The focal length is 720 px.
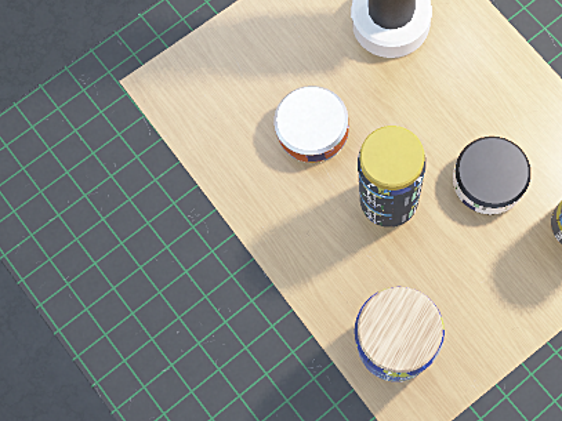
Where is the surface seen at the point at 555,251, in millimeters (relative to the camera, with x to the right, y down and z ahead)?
(310, 47, 781)

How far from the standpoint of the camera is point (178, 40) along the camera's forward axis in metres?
0.912

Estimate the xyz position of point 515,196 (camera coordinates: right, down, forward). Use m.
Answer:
(0.259, -0.016, 0.769)

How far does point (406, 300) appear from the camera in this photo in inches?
25.84

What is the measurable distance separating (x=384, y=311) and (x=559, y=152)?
32.2cm

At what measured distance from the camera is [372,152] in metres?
0.683

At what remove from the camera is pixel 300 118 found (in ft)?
2.710

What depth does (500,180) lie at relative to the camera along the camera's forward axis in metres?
0.776

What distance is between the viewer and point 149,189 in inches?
33.98

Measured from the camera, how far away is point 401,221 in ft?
2.598

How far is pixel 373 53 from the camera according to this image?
0.869 meters
